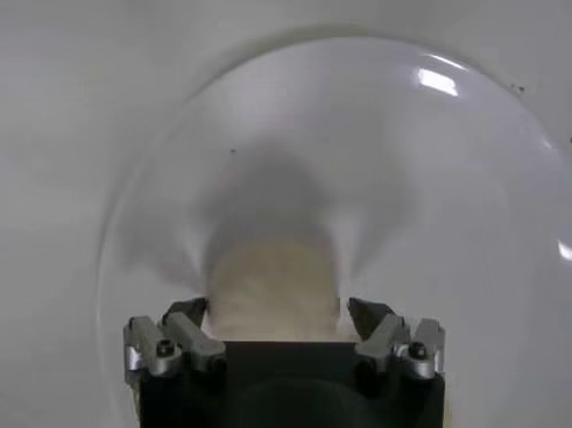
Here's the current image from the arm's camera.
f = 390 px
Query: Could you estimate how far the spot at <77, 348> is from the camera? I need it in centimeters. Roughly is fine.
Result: About 23 cm
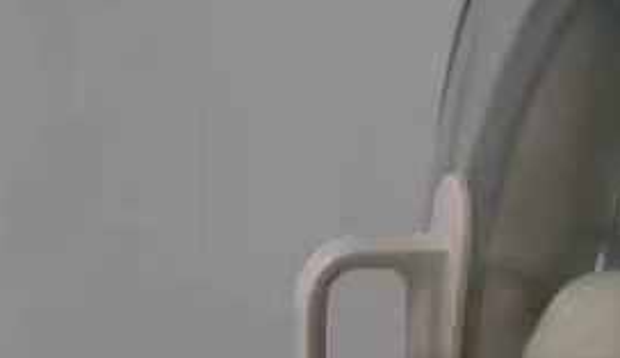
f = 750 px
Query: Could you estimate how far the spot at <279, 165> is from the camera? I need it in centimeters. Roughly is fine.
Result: About 53 cm
